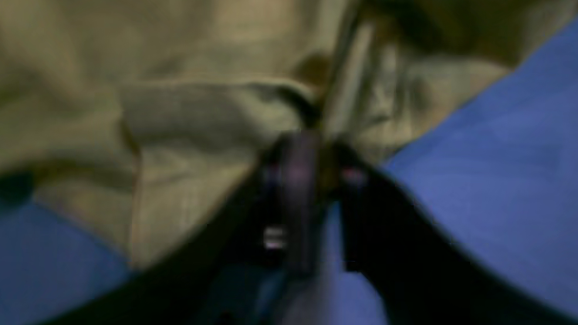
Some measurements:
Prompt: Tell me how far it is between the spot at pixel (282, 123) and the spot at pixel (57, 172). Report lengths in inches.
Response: Estimated: 3.6in.

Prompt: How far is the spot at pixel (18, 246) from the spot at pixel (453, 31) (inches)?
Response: The distance is about 7.6in.

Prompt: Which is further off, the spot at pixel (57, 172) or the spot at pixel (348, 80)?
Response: It would be the spot at pixel (57, 172).

